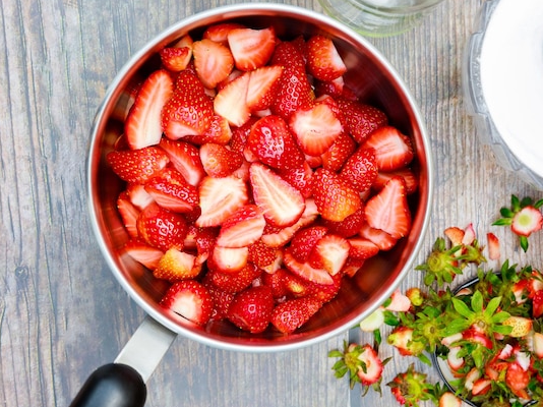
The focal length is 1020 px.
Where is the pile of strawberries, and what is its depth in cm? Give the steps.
Pixel: (256, 178)
Endpoints: (214, 25), (302, 322)
Size in the image = √((302 - 214)² + (322 - 25)²) = 310 px
Real size ≈ 16.4 cm
Distance from the camera = focal length × real size / size in the image = 1020 × 16.4 / 310 = 54.0 cm
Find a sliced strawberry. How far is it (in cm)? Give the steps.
Pixel: (148, 111)
Endpoints: (134, 149), (163, 70)
Size in the image = √((163 - 134)² + (149 - 70)²) = 84 px
Real size ≈ 4.4 cm
Distance from the camera = focal length × real size / size in the image = 1020 × 4.4 / 84 = 53.4 cm
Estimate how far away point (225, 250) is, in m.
0.535
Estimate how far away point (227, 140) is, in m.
0.544
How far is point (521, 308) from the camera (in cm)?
62.6
